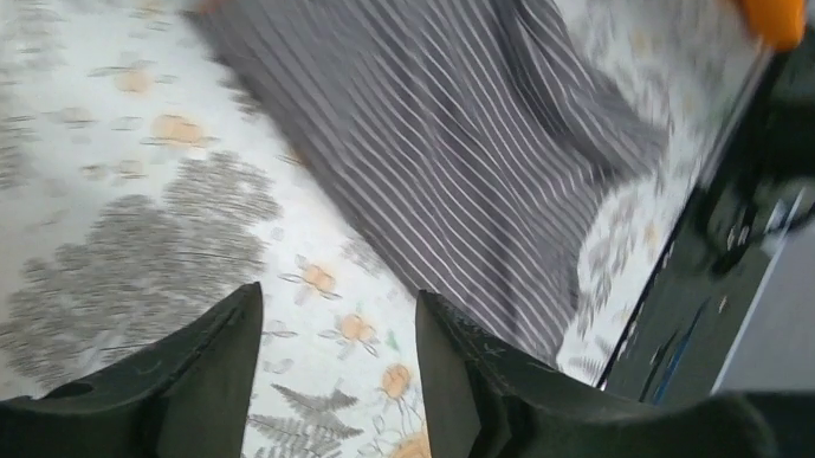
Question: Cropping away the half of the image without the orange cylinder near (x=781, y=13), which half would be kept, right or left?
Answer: Right.

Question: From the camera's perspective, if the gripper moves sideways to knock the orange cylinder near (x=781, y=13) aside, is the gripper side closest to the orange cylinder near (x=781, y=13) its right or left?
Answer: Right.

